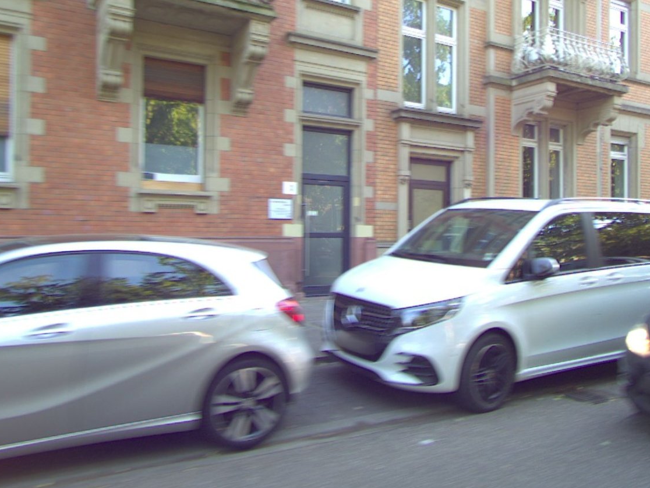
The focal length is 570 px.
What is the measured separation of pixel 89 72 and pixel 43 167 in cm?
157

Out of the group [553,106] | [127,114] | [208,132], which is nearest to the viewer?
[127,114]

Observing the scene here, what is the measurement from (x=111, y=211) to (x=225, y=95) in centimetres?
273

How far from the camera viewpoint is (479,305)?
5.06m

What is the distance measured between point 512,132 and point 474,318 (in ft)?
31.1

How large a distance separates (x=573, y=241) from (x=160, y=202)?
627 cm

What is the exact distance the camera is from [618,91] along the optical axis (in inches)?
545

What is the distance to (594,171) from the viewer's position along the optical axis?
15.0m

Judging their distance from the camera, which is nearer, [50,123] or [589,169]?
[50,123]

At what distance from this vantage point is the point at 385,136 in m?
11.6

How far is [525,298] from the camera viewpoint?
17.5 feet

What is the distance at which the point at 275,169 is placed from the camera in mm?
10350

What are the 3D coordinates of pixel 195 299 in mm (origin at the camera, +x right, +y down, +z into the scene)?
(-909, 371, 4010)

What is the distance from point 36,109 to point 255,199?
372 centimetres

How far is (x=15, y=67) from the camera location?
8.23m

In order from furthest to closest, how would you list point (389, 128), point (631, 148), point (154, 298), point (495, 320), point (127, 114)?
point (631, 148) > point (389, 128) > point (127, 114) > point (495, 320) > point (154, 298)

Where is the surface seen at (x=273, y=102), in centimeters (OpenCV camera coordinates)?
(-94, -245, 1028)

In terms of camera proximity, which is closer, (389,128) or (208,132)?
(208,132)

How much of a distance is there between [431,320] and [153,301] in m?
2.31

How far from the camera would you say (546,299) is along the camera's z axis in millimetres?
5478

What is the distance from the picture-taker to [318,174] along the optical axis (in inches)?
435

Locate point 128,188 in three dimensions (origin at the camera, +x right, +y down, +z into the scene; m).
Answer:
(-3.14, -0.85, 9.08)

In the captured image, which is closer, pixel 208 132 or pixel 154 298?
pixel 154 298
